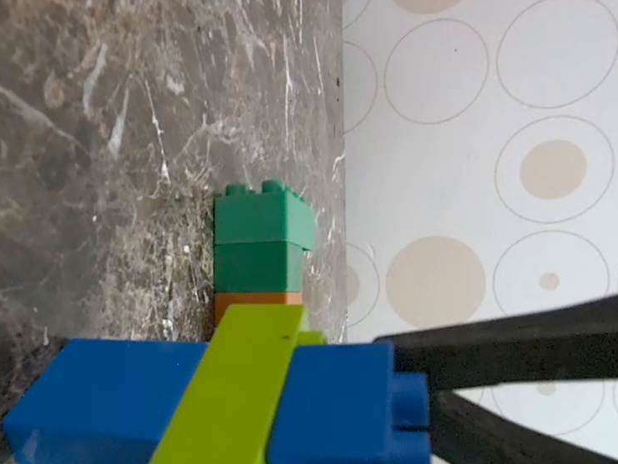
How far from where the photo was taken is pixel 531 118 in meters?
0.73

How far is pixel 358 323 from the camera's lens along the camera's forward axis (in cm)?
75.9

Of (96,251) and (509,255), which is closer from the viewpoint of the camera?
(96,251)

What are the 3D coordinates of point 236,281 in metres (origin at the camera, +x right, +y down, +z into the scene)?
(-0.031, 0.020, 0.243)

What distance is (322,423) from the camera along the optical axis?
0.10 metres

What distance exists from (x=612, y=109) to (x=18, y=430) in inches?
28.43

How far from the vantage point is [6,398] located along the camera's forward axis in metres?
0.11

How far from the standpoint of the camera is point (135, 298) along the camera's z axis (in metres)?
0.17

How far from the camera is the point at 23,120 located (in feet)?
0.39

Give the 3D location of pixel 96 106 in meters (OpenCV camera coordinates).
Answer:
(-0.059, -0.033, 0.152)

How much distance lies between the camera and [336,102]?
0.64 m

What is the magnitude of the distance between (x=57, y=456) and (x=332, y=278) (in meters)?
0.49

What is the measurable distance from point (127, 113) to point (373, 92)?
1.964 feet

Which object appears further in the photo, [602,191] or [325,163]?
[602,191]

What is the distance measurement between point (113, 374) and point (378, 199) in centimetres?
64.7

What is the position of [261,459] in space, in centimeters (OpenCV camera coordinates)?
(-0.8, 3.6, 9.3)

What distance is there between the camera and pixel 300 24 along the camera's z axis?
45.3 centimetres

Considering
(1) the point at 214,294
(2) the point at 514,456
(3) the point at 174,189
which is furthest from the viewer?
(1) the point at 214,294

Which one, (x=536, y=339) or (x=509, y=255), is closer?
(x=536, y=339)

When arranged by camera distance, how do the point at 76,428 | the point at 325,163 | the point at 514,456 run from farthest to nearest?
the point at 325,163, the point at 514,456, the point at 76,428

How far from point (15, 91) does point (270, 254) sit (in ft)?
0.45

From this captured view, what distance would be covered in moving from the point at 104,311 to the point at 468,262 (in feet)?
2.07

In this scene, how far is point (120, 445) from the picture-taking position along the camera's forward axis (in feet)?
0.33
